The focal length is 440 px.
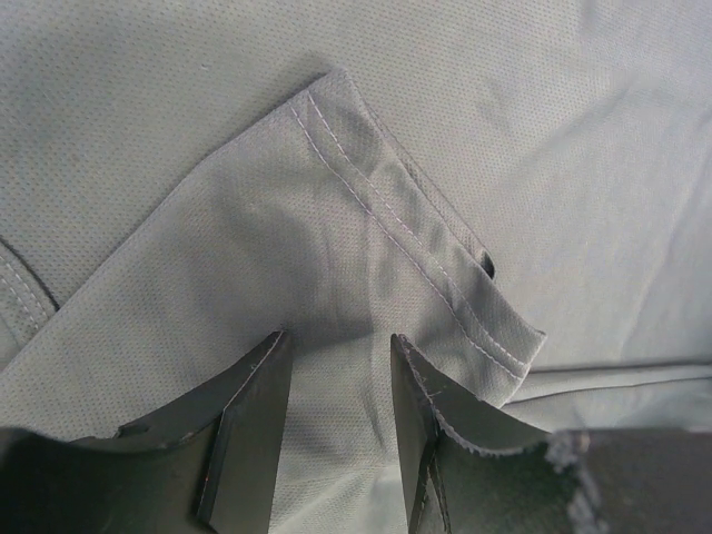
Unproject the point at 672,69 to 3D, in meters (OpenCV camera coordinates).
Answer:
(0.125, -0.081, 0.173)

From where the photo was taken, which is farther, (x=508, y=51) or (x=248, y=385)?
(x=508, y=51)

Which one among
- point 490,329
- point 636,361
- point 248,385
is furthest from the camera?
point 636,361

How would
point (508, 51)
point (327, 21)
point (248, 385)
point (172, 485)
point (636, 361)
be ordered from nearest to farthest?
point (172, 485) < point (248, 385) < point (327, 21) < point (508, 51) < point (636, 361)

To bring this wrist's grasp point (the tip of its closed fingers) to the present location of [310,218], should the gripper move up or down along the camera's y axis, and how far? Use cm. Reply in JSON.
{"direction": "up", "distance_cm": 4.1}

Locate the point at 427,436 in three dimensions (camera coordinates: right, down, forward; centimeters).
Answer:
(1.1, 2.7, 7.1)

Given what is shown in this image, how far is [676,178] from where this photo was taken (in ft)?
0.654

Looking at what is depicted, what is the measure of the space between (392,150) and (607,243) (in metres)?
0.122

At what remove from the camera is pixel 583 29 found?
150mm

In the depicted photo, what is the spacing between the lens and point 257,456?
0.320 feet

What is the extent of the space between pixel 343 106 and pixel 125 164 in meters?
0.061

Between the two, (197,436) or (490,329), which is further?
(490,329)

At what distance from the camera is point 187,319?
13.4 cm

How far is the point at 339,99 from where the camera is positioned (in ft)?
0.410

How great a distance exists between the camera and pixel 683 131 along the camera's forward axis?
0.189 metres

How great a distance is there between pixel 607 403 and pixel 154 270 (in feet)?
0.829

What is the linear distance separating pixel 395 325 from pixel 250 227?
67 mm

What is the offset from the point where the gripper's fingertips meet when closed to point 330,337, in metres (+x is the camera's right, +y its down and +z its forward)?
(-0.003, 0.000, 0.009)

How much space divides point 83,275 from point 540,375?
0.651 feet

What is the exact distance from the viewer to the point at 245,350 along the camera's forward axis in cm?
14.6

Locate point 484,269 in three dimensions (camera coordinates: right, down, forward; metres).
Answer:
(0.048, 0.000, 0.173)

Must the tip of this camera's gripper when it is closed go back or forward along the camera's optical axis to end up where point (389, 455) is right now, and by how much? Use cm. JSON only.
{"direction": "forward", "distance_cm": 4.0}

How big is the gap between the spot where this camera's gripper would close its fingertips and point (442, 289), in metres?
0.046

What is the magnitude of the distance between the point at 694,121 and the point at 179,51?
20.9 cm

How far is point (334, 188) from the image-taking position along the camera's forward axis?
135 millimetres

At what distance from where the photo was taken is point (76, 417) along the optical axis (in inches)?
5.12
